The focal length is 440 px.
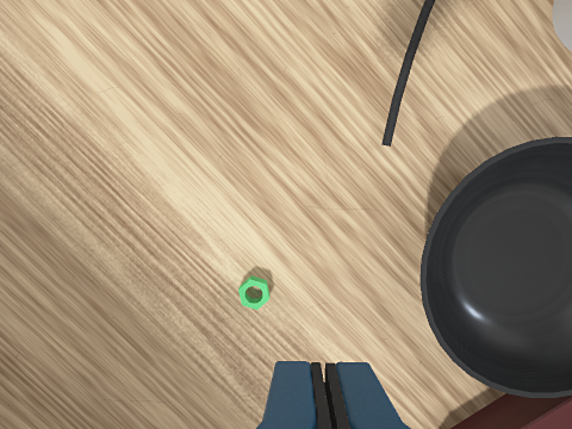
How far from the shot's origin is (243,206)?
0.252 m

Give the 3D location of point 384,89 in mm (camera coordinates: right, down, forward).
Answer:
(55, -69, 243)

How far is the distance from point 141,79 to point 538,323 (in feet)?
0.868

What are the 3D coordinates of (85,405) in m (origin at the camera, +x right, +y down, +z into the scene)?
(-0.122, 0.116, 0.268)

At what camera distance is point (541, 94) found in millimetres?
243

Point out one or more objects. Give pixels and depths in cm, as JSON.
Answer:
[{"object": "bowl", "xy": [551, 267], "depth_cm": 25.2}, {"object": "nut", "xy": [254, 302], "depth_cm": 25.3}]

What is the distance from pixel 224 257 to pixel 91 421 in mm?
132

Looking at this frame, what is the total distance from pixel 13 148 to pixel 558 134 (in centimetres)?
30.7

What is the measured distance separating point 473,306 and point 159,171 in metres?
0.197

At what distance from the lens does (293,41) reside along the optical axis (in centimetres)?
24.0

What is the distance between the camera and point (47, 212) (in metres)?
0.252

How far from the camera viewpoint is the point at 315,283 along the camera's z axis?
0.845ft

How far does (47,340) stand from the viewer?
0.862ft

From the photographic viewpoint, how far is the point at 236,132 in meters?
0.246

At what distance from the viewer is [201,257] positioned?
0.839 ft
